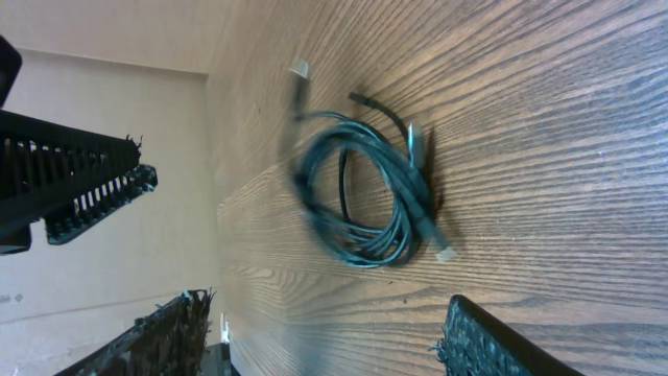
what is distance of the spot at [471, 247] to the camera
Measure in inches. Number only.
8.3
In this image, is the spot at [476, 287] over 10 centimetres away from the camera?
yes
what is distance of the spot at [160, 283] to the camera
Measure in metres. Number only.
0.875
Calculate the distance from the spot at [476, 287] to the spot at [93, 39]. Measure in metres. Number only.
0.933
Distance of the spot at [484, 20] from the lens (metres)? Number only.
0.193
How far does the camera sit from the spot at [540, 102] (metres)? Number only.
0.169
